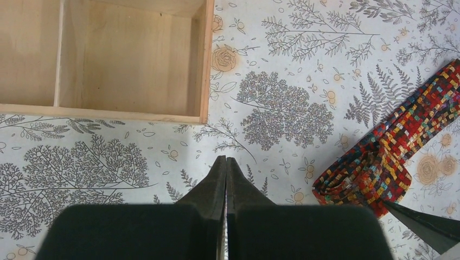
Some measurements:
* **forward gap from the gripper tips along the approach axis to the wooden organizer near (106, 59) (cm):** 11.3
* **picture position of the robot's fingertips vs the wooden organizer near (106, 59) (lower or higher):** lower
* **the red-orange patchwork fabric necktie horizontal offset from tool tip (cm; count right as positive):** +13.9
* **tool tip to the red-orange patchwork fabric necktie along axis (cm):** 3.3
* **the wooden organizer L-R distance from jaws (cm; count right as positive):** -11.7
